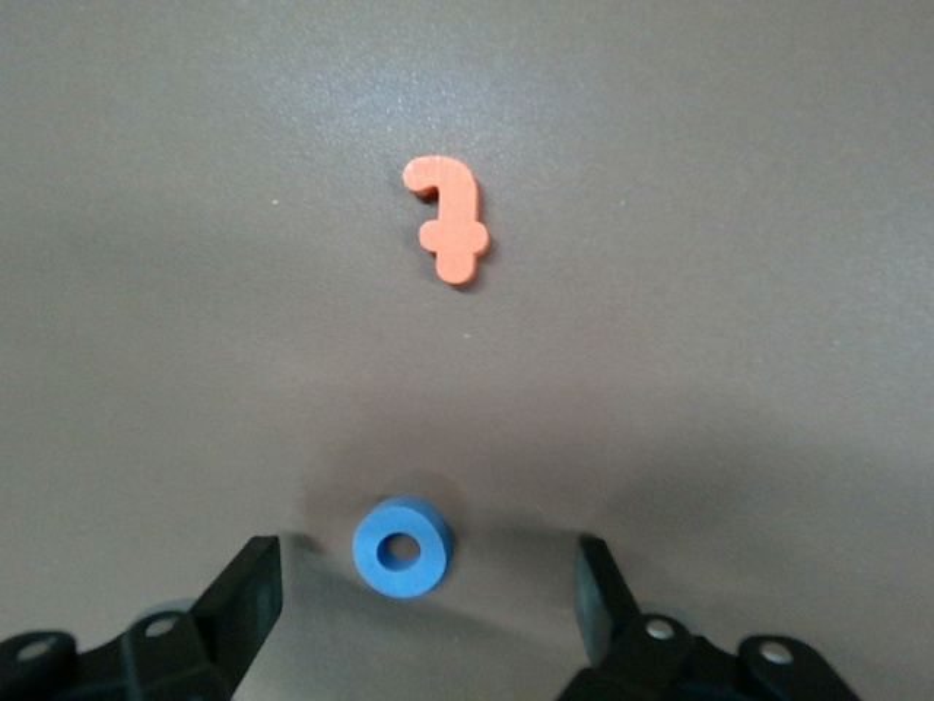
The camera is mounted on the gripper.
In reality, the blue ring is 26 millimeters wide.
